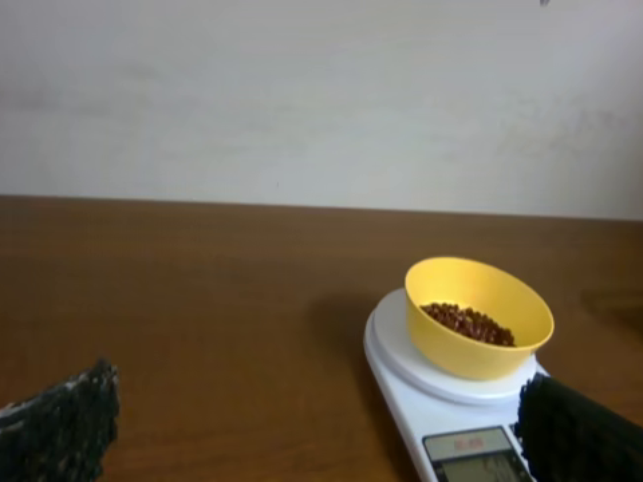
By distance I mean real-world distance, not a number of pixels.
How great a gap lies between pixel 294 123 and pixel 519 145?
374mm

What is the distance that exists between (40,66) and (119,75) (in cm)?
8.5

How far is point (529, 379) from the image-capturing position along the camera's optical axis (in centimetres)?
34.9

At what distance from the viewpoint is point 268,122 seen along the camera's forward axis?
596 millimetres

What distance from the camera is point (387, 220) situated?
670 mm

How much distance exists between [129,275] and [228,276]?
0.331 feet

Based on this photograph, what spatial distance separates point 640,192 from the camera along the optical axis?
818 millimetres

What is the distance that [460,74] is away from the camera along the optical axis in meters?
0.624

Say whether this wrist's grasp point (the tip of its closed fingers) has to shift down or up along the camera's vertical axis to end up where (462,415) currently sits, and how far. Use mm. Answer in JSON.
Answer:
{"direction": "down", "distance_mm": 96}

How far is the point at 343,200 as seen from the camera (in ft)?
2.231

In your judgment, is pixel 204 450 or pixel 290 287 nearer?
pixel 204 450

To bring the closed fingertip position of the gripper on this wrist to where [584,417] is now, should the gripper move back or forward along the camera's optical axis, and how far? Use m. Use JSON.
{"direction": "back", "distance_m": 0.019}

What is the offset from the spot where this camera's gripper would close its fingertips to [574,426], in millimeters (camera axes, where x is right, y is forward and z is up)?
(46, -17, 0)

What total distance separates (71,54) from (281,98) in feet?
0.827

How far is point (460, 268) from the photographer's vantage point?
1.319 feet

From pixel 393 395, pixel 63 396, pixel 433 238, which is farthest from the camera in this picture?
pixel 433 238

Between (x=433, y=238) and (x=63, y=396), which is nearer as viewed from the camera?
(x=63, y=396)

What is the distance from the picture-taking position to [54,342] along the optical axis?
0.356 m

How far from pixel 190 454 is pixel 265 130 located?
42.9 cm

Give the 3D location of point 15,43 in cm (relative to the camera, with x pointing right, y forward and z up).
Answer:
(-34.4, 48.8, 22.3)

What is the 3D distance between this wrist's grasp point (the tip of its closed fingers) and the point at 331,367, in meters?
0.293

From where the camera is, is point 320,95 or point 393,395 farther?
point 320,95

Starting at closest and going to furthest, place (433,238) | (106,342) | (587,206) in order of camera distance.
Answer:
(106,342) → (433,238) → (587,206)

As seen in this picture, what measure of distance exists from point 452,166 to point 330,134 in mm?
212

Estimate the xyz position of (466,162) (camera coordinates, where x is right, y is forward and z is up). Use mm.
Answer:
(234, 697, 126)

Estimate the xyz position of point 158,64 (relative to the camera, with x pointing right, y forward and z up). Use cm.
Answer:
(-19.9, 53.2, 21.6)

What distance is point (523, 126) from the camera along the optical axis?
27.16 inches
